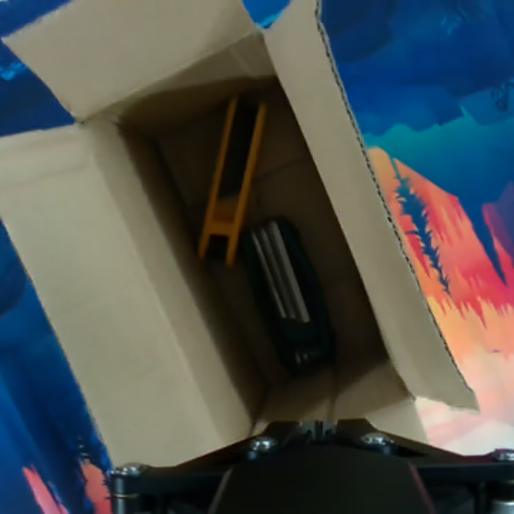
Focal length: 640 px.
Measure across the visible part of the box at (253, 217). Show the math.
Physical size ≈ 16.5 cm
Endpoints: (43, 302), (370, 170)
Size in the image = sqrt((370 - 43)^2 + (302 - 170)^2) = 353 px
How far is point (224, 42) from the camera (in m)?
0.327
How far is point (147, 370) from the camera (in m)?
0.329
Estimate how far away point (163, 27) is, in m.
0.309
